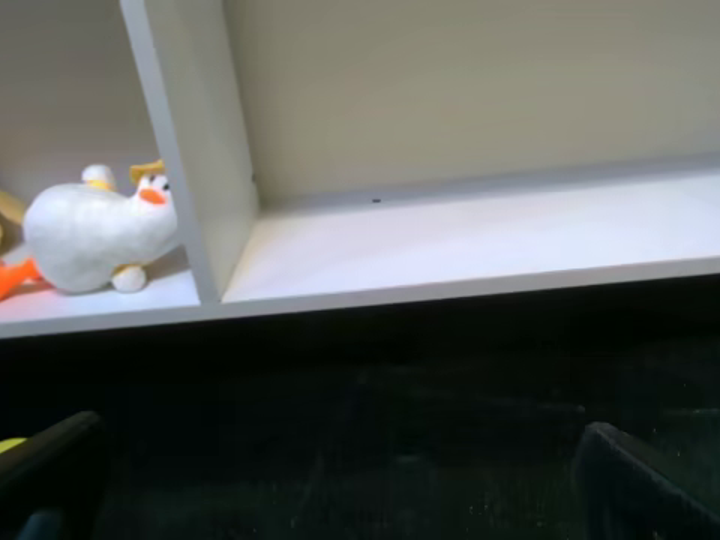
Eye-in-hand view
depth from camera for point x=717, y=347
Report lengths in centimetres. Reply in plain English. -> From the viewpoint of this photo, point x=717, y=347 is 36.5 cm away.
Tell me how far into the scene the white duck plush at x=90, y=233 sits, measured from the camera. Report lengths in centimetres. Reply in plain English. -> From where the picture was taken, the white duck plush at x=90, y=233 is about 31.8 cm away.
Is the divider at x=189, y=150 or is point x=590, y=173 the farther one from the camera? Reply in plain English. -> Looking at the divider at x=189, y=150 and point x=590, y=173, the one further back is point x=590, y=173.
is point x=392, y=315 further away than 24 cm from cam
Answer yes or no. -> yes
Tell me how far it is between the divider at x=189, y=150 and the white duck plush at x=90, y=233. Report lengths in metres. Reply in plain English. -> The distance from the divider at x=189, y=150 to the white duck plush at x=90, y=233 is 0.097 m.
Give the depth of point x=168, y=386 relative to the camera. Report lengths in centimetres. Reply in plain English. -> Point x=168, y=386 appears at a camera distance of 38.6 cm.
